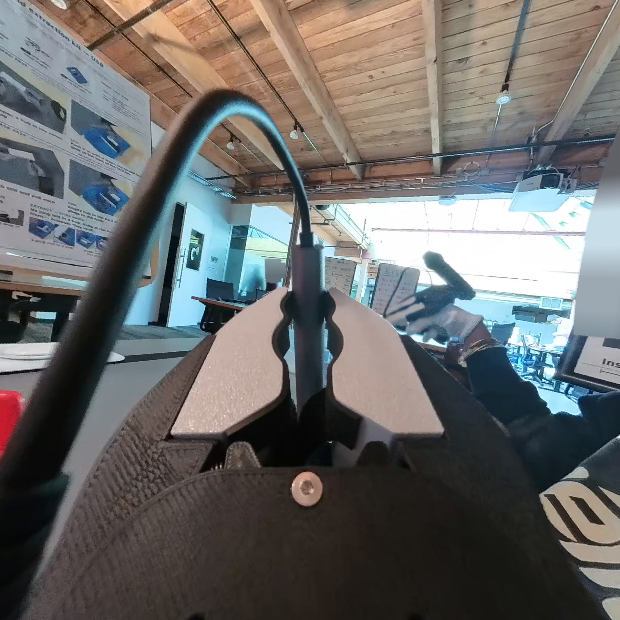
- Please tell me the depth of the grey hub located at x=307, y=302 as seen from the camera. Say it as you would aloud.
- twelve centimetres
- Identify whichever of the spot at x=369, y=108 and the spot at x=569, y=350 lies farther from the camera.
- the spot at x=369, y=108
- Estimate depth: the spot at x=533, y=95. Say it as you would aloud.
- two hundred seventy-five centimetres
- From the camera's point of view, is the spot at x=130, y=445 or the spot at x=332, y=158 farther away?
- the spot at x=332, y=158
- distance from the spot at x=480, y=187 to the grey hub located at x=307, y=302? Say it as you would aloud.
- four hundred seventy-six centimetres
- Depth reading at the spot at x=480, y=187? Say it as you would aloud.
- three hundred seventy-seven centimetres
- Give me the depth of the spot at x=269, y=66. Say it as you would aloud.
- two hundred ninety-four centimetres
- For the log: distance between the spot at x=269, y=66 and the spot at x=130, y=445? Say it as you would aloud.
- four hundred three centimetres
